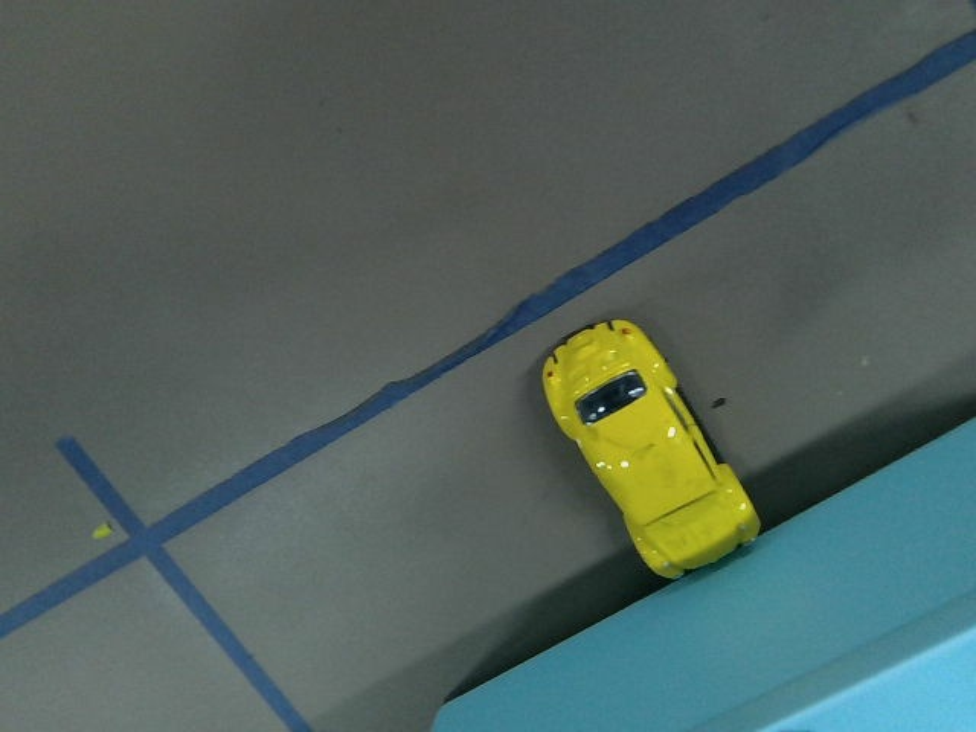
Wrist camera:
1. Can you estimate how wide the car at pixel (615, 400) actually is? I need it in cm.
4.0 cm
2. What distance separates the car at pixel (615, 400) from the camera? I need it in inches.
9.7 in
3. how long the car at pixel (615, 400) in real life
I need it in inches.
3.8 in
